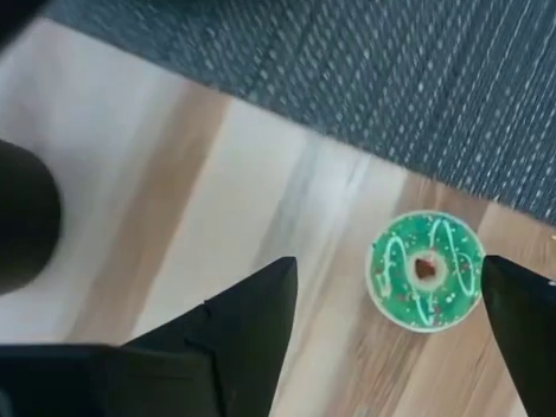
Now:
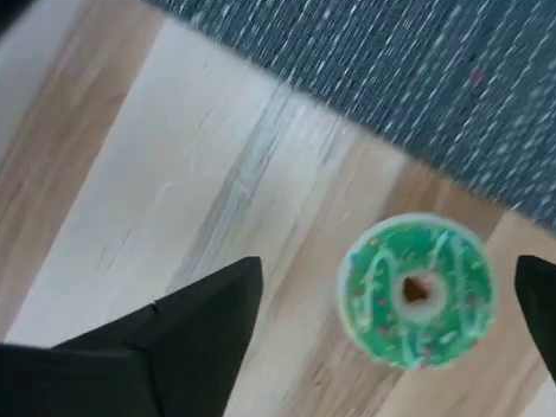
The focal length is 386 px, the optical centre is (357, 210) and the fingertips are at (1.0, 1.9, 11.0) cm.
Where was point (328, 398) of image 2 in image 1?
[370, 368]
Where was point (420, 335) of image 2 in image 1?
[430, 299]
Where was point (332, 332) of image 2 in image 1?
[367, 314]
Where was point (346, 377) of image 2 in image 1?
[382, 349]
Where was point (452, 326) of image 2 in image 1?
[453, 288]
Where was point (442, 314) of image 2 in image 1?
[445, 281]
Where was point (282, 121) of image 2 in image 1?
[316, 158]
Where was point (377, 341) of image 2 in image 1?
[397, 306]
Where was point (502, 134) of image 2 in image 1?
[477, 146]
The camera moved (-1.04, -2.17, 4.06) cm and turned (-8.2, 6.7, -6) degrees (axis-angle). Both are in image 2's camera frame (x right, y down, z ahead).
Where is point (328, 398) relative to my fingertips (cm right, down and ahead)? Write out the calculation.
In image 1: (370, 368)
Lens distortion: small
Without the rotation = (370, 368) rotated by (8.2, -6.7, 6) degrees = (312, 305)
Parallax in y = 305 - 398 = -93 px
Pixels from centre = 305 - 210 = 95 px
Depth = (focal length * move down - pixels from centre * move ahead) / parallax = (386 * (-2.17) - 95 * 4.06) / (-93) = (-837.62 - 385.7) / (-93) = -1223.32 / (-93) = 13.2 cm
Right of the camera = (x - centre x) * depth / focal length = (328 - 357) * 13.2 / 386 = -1.0 cm
Down from the camera = (y - centre y) * depth / focal length = (398 - 210) * 13.2 / 386 = 6.4 cm
From the fingertips = (right, down, depth) - fingertips = (-1.0, 6.4, 13.2) - (1.0, 1.9, 11.0) = (-2.0, 4.5, 2.2) cm
If I closed now, would that point be between the fingertips? no
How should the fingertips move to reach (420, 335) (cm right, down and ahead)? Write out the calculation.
In image 1: (430, 299)
Lens distortion: small
Without the rotation = (430, 299) rotated by (8.2, -6.7, 6) degrees = (376, 246)
Parallax in y = 246 - 335 = -89 px
Pixels from centre = 246 - 210 = 36 px
Depth = (focal length * move down - pixels from centre * move ahead) / parallax = (386 * (-2.17) - 36 * 4.06) / (-89) = (-837.62 - 146.16) / (-89) = -983.78 / (-89) = 11.1 cm
Right of the camera = (x - centre x) * depth / focal length = (420 - 357) * 11.1 / 386 = 1.8 cm
Down from the camera = (y - centre y) * depth / focal length = (335 - 210) * 11.1 / 386 = 3.6 cm
From the fingertips = (right, down, depth) - fingertips = (1.8, 3.6, 11.1) - (1.0, 1.9, 11.0) = (0.8, 1.7, 0.1) cm
If I closed now, would that point be between the fingertips? maybe
